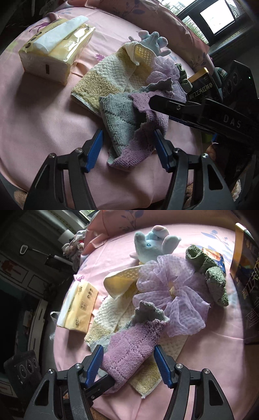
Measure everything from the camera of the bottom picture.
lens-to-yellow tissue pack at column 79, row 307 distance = 20.1cm
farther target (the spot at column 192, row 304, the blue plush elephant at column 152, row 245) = the blue plush elephant at column 152, row 245
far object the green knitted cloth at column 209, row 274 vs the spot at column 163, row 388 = the spot at column 163, row 388
